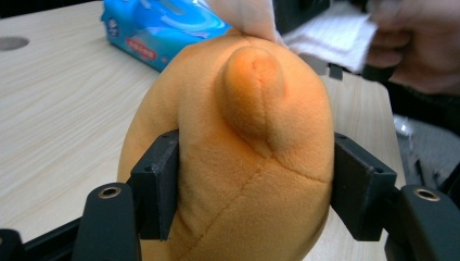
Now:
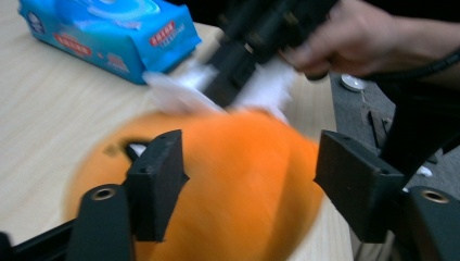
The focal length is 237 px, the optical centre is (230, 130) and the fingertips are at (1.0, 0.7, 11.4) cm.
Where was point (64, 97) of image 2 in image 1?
[124, 95]
